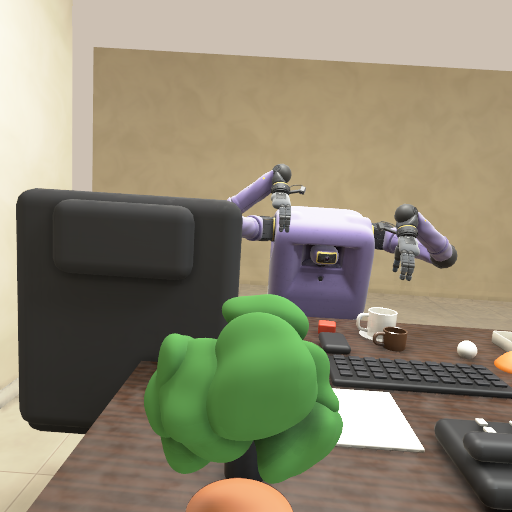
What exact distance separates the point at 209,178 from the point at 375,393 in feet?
15.589

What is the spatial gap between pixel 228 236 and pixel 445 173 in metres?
5.075

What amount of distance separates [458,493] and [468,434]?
87 mm

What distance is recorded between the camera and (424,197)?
5.399m

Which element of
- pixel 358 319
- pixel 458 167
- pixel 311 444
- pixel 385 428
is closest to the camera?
pixel 311 444

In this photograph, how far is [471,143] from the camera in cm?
529.3

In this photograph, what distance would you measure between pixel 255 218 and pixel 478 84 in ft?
15.738

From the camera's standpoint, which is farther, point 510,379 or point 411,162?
point 411,162

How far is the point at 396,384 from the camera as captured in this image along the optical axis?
0.980m

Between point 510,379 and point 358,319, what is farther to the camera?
point 358,319

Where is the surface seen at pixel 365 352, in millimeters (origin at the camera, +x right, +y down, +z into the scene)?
(315, 277, 1223)

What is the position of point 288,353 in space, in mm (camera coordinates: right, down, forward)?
(24, 71, 310)

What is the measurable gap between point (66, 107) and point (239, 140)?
2.886 metres

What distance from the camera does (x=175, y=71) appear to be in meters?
5.264

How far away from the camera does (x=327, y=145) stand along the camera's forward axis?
5341 millimetres

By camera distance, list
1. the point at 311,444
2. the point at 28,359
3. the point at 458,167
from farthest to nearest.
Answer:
the point at 458,167, the point at 28,359, the point at 311,444

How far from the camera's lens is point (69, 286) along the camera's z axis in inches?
40.98

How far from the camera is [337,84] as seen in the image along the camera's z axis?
5237mm

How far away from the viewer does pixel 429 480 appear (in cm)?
67.0

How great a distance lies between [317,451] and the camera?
13.59 inches

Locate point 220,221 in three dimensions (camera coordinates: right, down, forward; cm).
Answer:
(-8.4, -8.2, 100.9)

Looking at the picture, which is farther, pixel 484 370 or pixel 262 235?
pixel 262 235

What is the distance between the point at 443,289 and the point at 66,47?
496.3 centimetres
